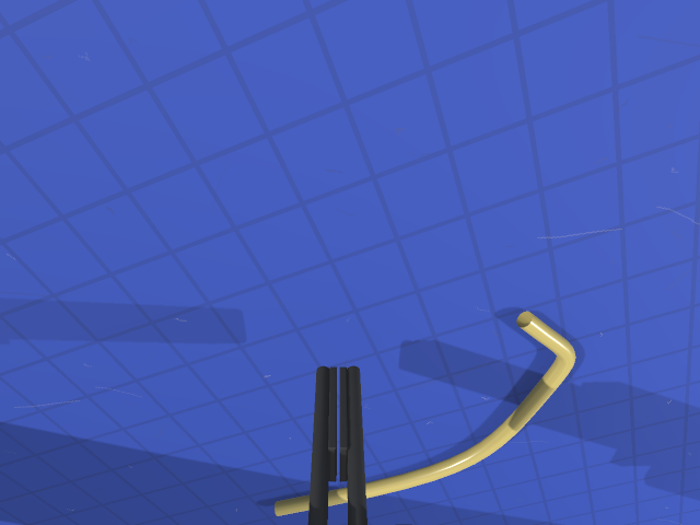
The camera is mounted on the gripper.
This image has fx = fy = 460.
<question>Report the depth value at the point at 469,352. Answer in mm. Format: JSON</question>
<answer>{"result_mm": 185}</answer>
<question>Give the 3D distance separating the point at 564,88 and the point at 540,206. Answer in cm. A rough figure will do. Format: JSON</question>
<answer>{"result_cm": 4}</answer>
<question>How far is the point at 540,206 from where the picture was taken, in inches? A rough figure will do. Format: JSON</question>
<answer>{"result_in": 6}</answer>
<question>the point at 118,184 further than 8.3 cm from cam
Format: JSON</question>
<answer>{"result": true}</answer>
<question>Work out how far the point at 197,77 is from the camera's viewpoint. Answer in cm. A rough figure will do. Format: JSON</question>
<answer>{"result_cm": 12}</answer>
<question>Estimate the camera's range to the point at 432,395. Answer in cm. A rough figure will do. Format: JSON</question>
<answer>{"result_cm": 20}</answer>
